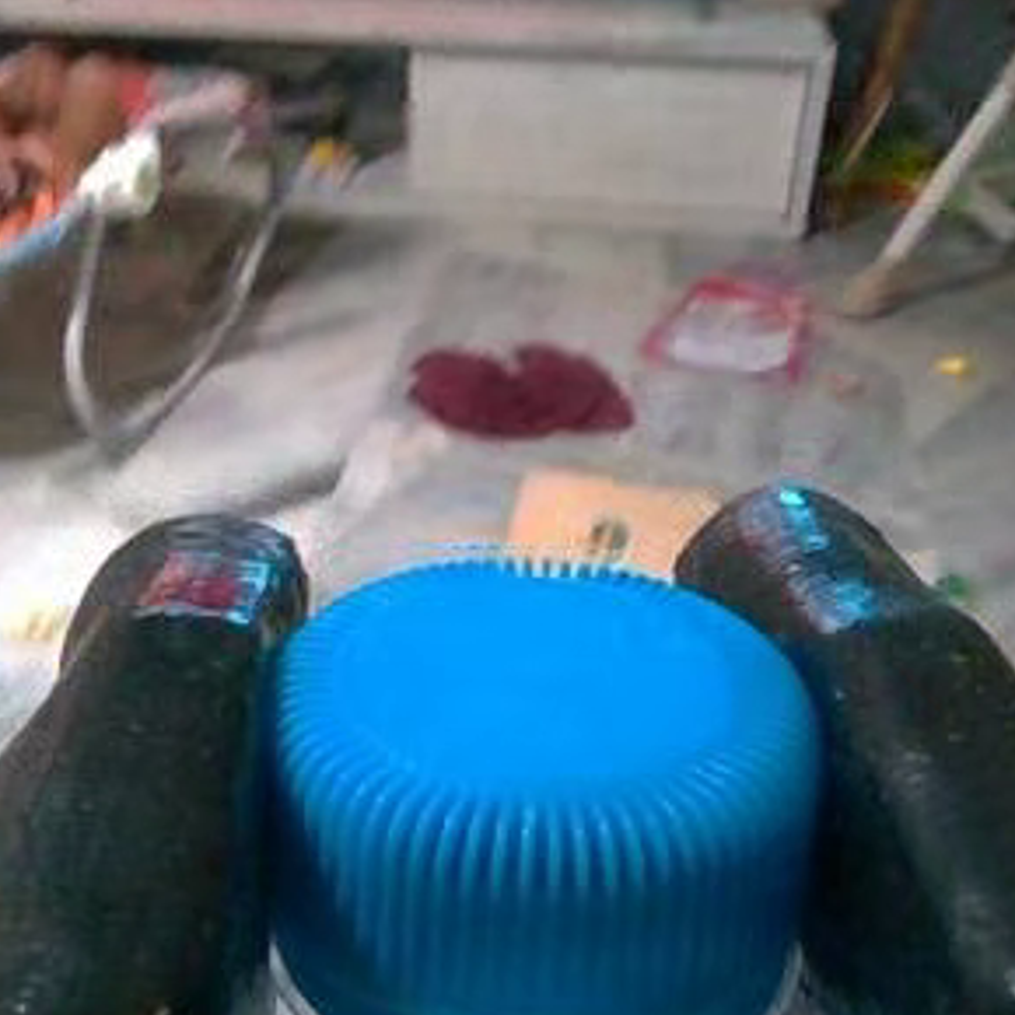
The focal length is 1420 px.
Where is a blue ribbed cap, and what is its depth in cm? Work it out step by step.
Position in the image: (540, 771)
Opposite edges: (273, 806), (802, 861)
Apparent size = √((802 − 273)² + (861 − 806)²) = 532 px
Actual size ≈ 2.6 cm
Depth = focal length × actual size / apparent size = 1420 × 2.6 / 532 = 6.9 cm
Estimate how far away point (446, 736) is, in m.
0.069
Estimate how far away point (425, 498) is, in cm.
146.2
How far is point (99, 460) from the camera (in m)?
1.523
